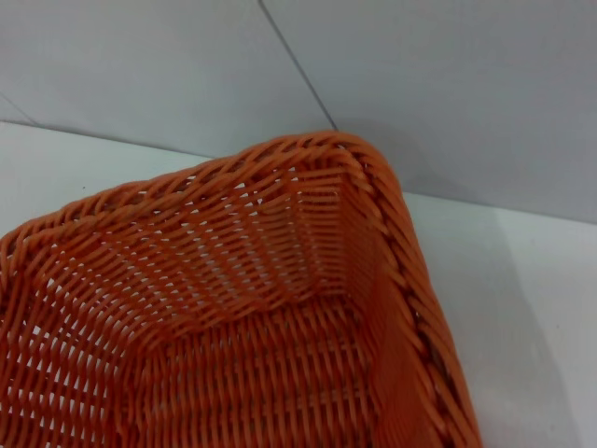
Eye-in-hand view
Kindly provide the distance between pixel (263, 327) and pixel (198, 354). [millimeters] 48 millimeters.
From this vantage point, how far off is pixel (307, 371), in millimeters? 333 millimeters.
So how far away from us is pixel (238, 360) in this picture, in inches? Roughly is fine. 14 inches.
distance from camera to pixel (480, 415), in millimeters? 288 millimeters.
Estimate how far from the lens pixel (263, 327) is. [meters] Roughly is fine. 0.36 meters.
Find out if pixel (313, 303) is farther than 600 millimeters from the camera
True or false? False.
